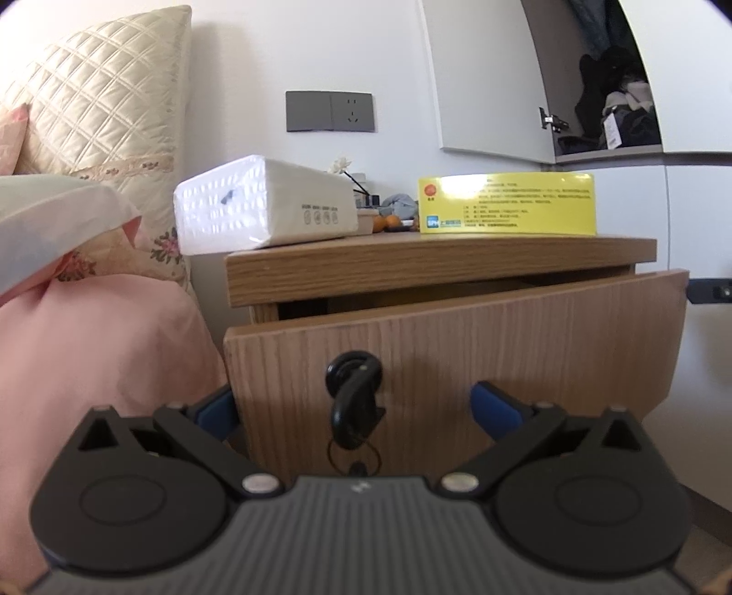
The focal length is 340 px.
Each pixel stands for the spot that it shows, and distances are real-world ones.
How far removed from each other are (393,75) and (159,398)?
27.72 inches

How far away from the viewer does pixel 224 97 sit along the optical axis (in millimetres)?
504

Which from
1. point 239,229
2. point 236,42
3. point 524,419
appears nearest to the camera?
point 524,419

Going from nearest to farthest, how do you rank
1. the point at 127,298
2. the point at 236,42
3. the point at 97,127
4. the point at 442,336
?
the point at 442,336 < the point at 127,298 < the point at 97,127 < the point at 236,42

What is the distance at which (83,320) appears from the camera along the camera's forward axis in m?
0.169

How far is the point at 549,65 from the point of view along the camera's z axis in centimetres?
67.1

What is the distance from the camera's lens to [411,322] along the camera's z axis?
0.129m

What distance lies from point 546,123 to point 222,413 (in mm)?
938

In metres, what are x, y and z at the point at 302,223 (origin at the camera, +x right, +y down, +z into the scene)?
(-0.041, -0.055, 0.221)

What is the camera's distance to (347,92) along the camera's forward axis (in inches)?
22.55

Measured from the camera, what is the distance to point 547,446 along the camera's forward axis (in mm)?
74

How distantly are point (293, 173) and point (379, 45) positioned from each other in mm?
594

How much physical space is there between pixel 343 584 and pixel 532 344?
0.472 ft

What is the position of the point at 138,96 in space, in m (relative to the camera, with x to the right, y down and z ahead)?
(-0.334, -0.310, 0.348)

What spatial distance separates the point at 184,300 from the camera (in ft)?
1.165

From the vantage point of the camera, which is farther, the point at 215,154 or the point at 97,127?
the point at 215,154

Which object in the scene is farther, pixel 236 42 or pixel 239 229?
pixel 236 42

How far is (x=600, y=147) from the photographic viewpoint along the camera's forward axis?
62.4 cm

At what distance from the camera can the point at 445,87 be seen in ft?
1.998

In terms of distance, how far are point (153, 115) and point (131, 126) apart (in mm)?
38

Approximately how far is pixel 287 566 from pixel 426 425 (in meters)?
0.108

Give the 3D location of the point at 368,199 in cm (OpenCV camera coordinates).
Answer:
(1.0, -17.7, 55.3)

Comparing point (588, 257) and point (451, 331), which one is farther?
point (588, 257)
